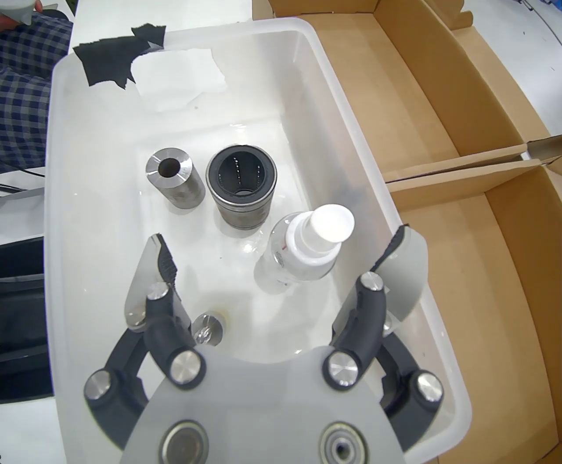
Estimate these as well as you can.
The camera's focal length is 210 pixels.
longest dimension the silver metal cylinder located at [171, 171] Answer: Around 2.3 inches
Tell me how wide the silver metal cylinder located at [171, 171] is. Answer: Around 1.4 inches
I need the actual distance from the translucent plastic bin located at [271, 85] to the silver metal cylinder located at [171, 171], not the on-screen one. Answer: Around 5.1 inches
